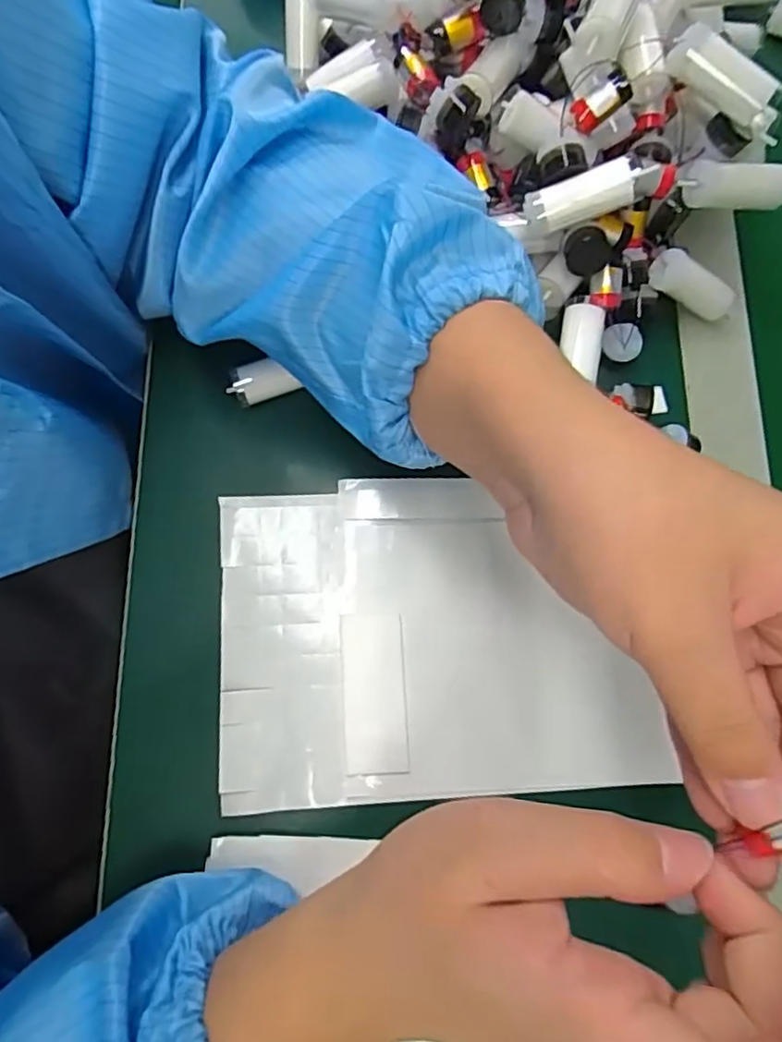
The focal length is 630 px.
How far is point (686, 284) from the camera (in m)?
0.333
